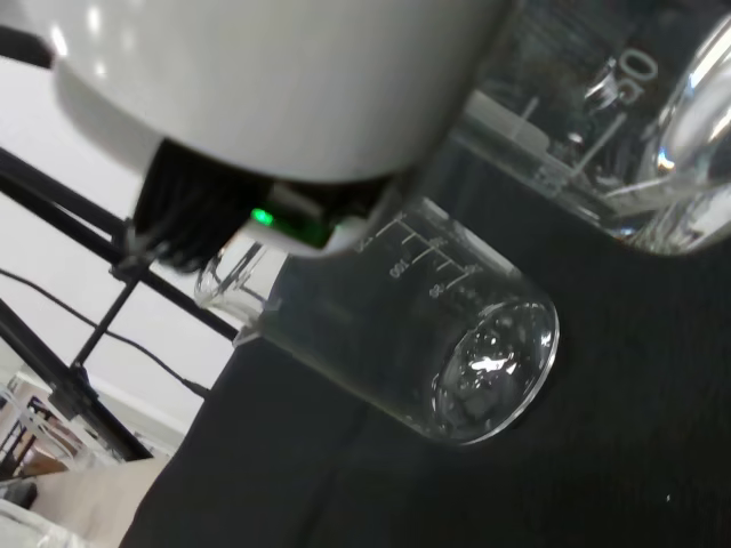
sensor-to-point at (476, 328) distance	25.1 centimeters
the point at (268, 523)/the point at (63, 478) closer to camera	the point at (268, 523)
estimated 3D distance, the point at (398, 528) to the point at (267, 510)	10.3 centimeters
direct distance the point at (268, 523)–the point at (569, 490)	16.4 centimeters
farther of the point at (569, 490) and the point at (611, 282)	the point at (611, 282)
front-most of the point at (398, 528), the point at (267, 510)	the point at (398, 528)
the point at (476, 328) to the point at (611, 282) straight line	5.4 centimeters
